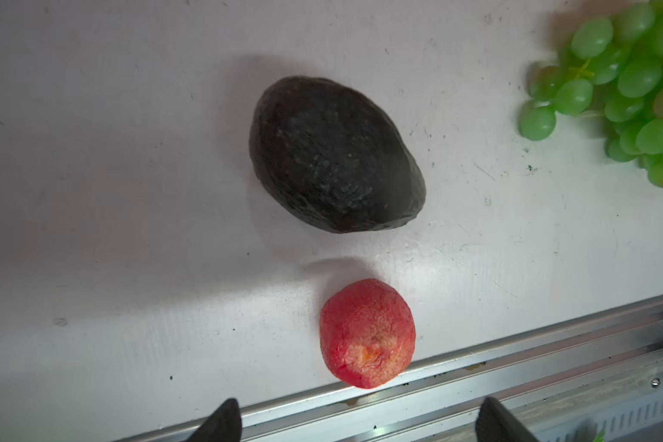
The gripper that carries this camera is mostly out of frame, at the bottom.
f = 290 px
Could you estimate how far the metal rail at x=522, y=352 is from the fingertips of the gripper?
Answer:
0.201 metres from the fingertips.
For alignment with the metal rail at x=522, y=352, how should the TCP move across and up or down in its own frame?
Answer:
Shift 0.139 metres right and 0.088 metres down.
